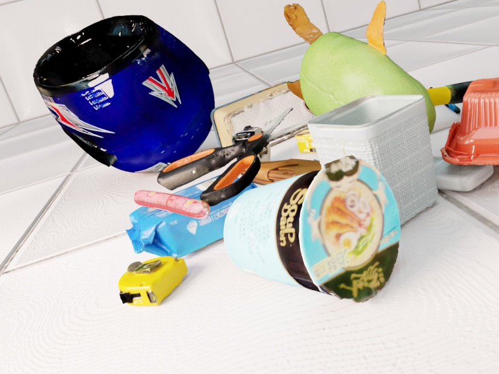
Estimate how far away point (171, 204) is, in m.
0.542
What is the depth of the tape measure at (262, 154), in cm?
79.9
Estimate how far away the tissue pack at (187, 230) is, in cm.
60.6
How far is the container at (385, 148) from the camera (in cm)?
53.5
